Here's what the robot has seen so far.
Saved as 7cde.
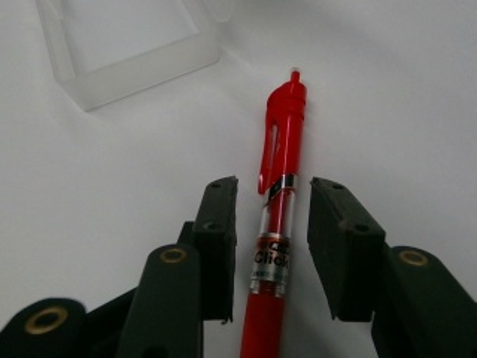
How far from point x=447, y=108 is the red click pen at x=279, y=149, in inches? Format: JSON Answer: {"answer_in": 3.0}
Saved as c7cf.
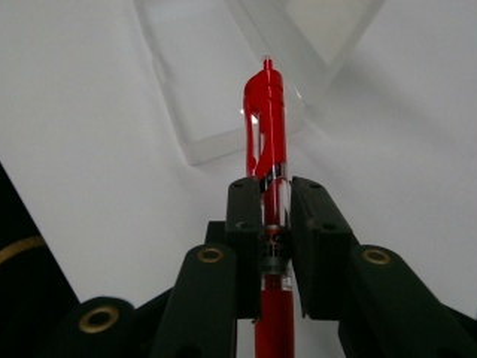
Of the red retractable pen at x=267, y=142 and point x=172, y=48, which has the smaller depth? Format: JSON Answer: {"answer": "red retractable pen at x=267, y=142"}
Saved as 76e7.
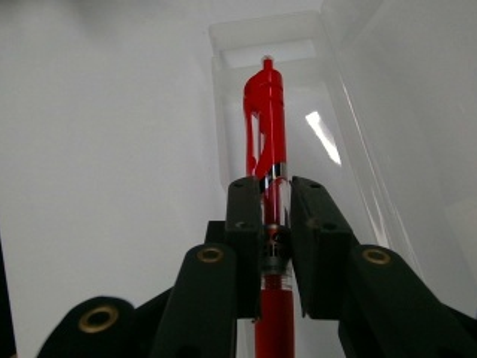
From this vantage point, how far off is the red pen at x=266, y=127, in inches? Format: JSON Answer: {"answer_in": 4.4}
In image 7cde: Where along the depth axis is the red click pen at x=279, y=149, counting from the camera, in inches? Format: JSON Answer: {"answer_in": 5.0}
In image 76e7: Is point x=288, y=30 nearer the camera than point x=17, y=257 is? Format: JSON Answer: {"answer": false}
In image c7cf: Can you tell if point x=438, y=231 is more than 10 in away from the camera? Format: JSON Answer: {"answer": false}
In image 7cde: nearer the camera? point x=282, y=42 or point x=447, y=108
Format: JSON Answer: {"answer": "point x=447, y=108"}
